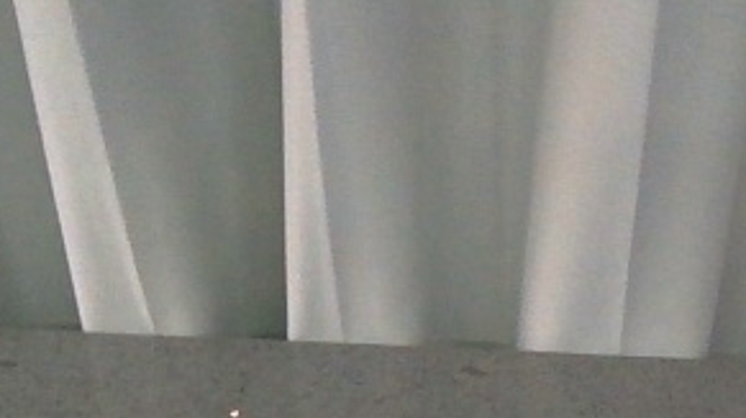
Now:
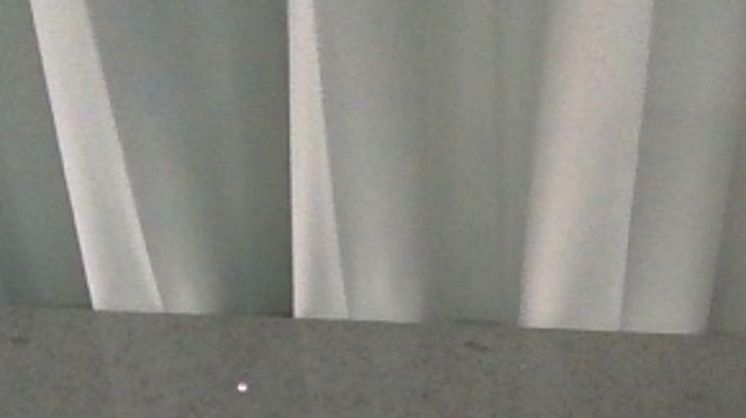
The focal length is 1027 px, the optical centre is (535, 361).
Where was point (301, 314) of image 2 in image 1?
[295, 336]
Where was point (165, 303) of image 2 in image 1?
[156, 325]
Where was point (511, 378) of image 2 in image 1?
[509, 403]
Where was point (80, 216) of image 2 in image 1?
[69, 236]
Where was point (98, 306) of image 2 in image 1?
[88, 328]
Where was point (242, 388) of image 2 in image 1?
[234, 414]
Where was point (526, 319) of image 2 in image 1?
[525, 342]
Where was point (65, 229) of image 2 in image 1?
[54, 248]
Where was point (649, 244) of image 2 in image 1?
[651, 267]
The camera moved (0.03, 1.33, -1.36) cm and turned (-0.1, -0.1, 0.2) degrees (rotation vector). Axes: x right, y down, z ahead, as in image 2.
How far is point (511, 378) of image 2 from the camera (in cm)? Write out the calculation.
In image 1: (509, 403)
Lens distortion: small
Corrected for the turn = (509, 403) rotated by (0.1, 0.1, -0.2) degrees = (511, 401)
Shift in y = 401 - 378 = 23 px
Pixels from centre = 401 - 361 = 40 px
Depth = (focal length * move down - pixels from centre * move ahead) / shift = (1027 * 1.33 - 40 * (-1.36)) / 23 = (1365.91 - (-54.4)) / 23 = 1420.31 / 23 = 61.8 cm
